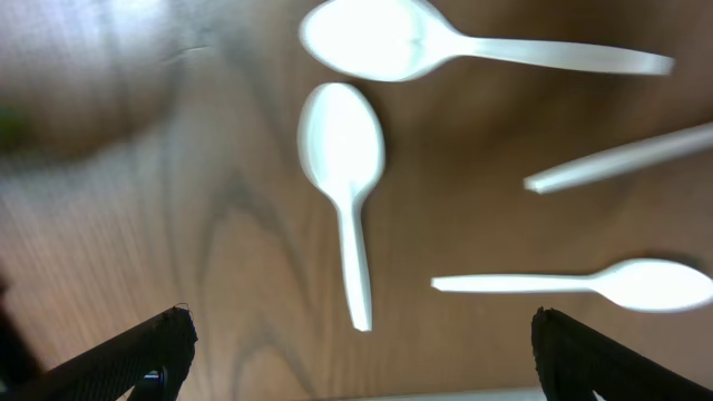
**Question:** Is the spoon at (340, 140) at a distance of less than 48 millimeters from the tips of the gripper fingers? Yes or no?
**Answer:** no

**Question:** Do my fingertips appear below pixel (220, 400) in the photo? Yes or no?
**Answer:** no

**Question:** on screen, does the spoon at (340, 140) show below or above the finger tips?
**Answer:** above

